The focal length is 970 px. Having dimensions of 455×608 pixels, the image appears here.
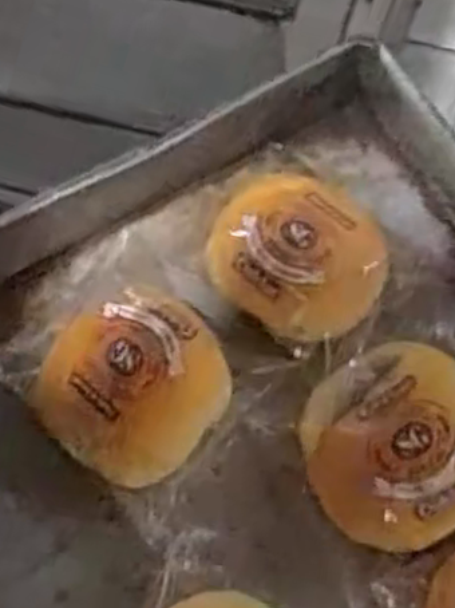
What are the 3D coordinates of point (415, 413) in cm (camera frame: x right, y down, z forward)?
(8.9, 5.2, 45.5)

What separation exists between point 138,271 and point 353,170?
0.441 ft

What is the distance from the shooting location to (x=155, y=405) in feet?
1.522

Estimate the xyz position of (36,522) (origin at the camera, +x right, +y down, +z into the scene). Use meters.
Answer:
(-0.093, 0.108, 0.498)

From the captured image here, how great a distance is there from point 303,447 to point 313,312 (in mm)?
68

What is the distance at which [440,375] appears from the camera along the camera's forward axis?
0.468m

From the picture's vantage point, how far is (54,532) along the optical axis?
1.626ft

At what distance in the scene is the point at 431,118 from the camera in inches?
19.35

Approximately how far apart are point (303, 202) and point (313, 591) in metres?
0.191

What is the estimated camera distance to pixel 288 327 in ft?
1.566

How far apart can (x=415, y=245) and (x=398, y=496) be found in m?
0.142

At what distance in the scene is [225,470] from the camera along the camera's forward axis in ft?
1.631

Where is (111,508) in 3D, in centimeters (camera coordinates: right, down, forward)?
(-5.5, 10.0, 49.0)

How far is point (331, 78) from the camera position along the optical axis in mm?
532

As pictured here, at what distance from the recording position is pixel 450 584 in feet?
1.444

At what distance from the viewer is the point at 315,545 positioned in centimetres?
47.2

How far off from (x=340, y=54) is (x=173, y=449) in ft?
0.749

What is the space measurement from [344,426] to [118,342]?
117mm
